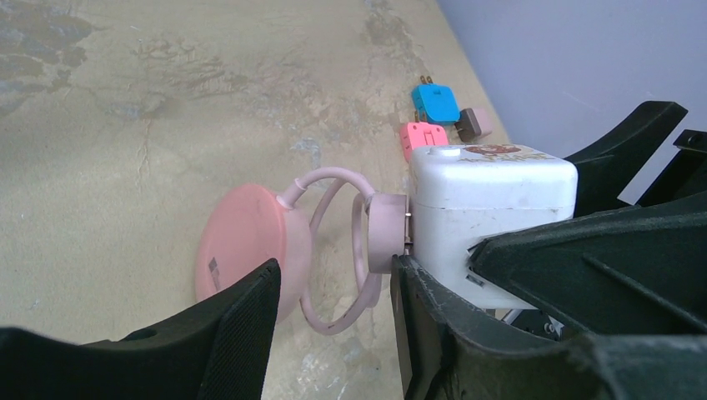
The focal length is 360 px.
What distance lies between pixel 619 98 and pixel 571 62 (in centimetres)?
8.2

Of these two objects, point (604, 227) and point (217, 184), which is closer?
point (604, 227)

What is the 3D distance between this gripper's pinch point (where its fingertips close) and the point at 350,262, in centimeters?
21.0

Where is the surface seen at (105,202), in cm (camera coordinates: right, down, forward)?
(-18.8, -0.1, 26.3)

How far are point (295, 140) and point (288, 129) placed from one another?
13 mm

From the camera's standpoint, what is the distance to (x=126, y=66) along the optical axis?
298mm

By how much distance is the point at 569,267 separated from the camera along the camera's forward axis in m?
0.12

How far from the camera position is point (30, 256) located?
0.762 ft

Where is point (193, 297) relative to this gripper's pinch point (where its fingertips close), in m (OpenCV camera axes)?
(-0.120, 0.048, 0.127)

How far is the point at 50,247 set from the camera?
0.24 meters

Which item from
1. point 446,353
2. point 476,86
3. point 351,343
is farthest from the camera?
point 476,86

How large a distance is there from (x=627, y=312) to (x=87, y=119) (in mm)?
352

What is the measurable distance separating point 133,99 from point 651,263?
350 mm

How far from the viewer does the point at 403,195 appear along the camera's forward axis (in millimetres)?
150

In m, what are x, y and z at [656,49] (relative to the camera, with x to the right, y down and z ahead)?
(0.370, -0.191, 0.441)

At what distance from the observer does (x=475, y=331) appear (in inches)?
3.09

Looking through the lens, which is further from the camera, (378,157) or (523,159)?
(378,157)

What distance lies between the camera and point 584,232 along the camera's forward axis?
11.8cm

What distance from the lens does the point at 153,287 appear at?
0.26 m

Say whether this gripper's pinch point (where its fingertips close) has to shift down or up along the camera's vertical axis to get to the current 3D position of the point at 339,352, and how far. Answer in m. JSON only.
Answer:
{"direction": "down", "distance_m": 0.111}

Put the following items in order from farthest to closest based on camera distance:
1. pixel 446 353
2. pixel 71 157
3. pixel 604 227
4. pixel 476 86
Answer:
pixel 476 86 → pixel 71 157 → pixel 604 227 → pixel 446 353

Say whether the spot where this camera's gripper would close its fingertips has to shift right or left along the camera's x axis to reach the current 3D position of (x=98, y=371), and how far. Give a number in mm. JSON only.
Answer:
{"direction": "left", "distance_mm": 25}

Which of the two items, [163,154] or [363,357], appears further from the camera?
[363,357]

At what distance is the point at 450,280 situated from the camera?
0.13 meters

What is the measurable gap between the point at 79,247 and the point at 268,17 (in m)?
0.29

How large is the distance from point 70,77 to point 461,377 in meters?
0.34

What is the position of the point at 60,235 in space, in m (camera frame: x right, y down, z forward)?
(-0.205, 0.022, 0.243)
